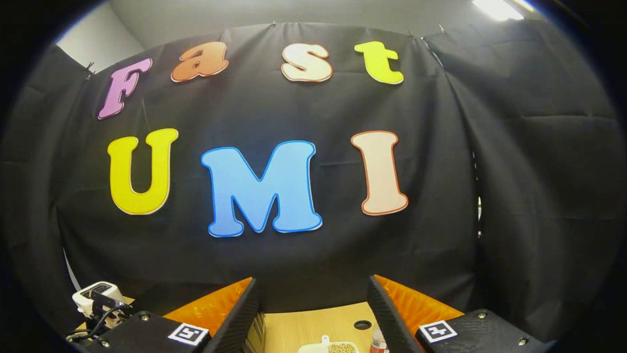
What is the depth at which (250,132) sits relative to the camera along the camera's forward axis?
0.713 m

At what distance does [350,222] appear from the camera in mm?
709

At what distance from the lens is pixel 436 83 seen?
0.919 m

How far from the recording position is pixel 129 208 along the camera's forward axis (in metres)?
0.529

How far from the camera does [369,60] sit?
0.884 m

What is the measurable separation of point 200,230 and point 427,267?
0.888 metres

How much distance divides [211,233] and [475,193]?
1.143 meters

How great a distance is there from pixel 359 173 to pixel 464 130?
2.227 ft

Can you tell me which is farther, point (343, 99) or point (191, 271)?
point (343, 99)

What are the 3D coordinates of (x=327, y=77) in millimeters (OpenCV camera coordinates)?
(59, -474, 819)

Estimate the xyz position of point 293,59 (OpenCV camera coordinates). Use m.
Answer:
(-0.084, -0.591, 0.818)

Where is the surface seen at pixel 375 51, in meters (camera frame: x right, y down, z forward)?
(0.321, -0.741, 0.908)

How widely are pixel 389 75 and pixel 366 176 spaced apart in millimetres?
590

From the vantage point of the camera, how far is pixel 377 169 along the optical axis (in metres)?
0.762

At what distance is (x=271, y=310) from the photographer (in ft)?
2.040

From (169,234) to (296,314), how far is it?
21.56 inches

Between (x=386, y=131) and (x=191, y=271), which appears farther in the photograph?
(x=386, y=131)

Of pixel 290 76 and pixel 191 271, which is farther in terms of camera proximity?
pixel 290 76

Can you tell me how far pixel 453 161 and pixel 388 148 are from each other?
0.355m

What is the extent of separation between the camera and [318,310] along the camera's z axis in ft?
2.062

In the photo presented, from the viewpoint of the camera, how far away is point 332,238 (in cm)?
69.0
